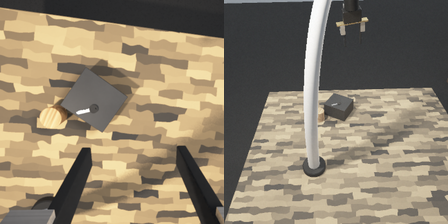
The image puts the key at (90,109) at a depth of 407 mm.
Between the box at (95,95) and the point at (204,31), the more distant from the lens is the point at (204,31).
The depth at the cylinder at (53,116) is 427 mm.
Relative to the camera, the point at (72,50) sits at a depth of 458 mm.
